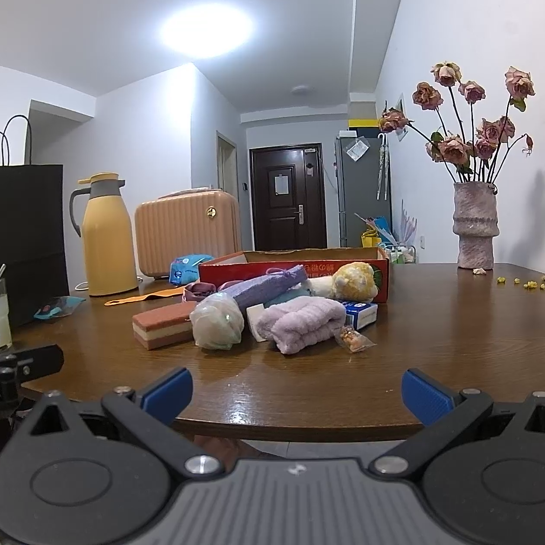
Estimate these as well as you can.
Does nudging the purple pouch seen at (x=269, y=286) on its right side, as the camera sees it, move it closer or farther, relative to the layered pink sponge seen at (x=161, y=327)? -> Closer
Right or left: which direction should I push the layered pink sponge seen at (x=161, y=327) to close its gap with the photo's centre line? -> Right
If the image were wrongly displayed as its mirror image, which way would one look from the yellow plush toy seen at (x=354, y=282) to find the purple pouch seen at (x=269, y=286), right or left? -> Right
